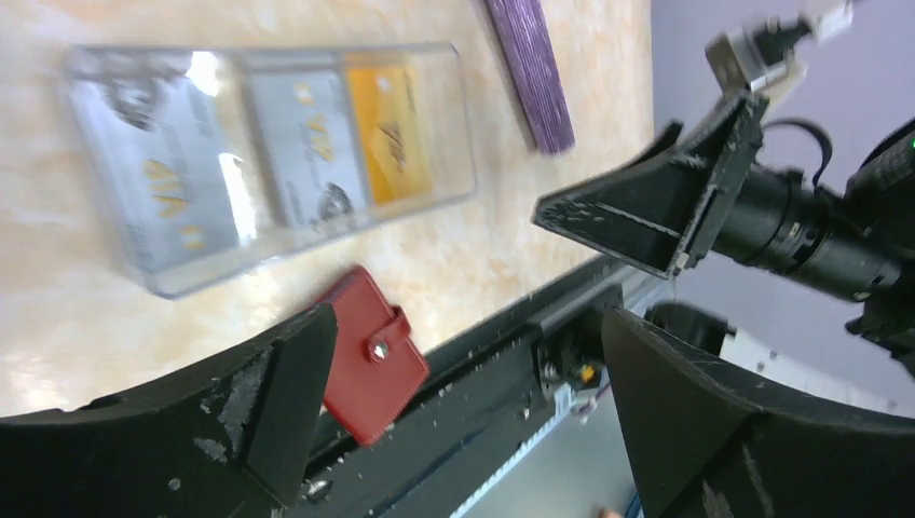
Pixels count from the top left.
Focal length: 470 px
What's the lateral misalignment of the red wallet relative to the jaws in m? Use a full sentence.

Seen from the wrist camera, the red wallet is offset from the fingertips by 0.060 metres left.

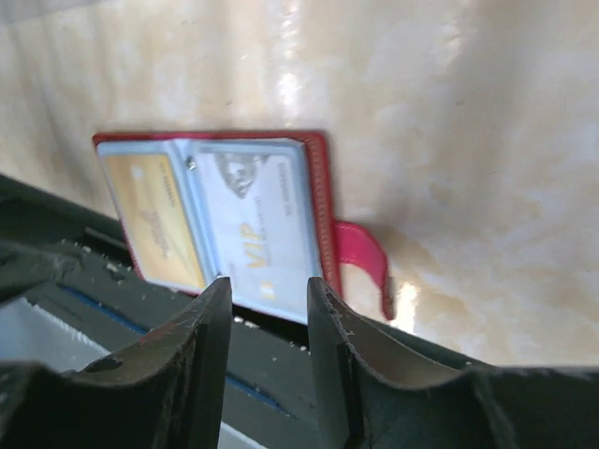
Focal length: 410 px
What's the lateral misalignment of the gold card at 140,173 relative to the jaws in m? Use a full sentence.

Seen from the wrist camera, the gold card at 140,173 is offset from the fingertips by 0.074 metres left.

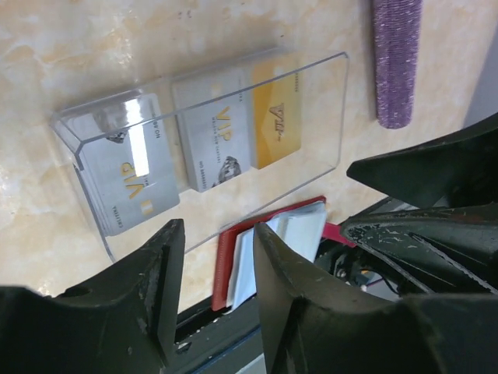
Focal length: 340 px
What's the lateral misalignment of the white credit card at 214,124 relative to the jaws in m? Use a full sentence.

Seen from the wrist camera, the white credit card at 214,124 is offset from the fingertips by 0.002 metres left.

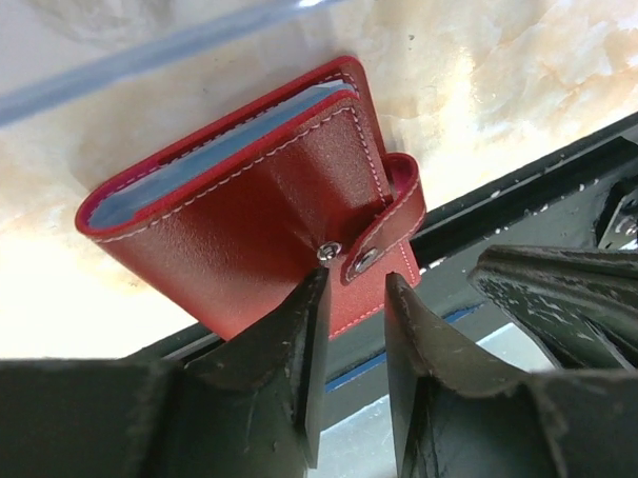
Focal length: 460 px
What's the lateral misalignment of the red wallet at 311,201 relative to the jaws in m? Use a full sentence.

Seen from the wrist camera, the red wallet is offset from the fingertips by 0.011 metres left.

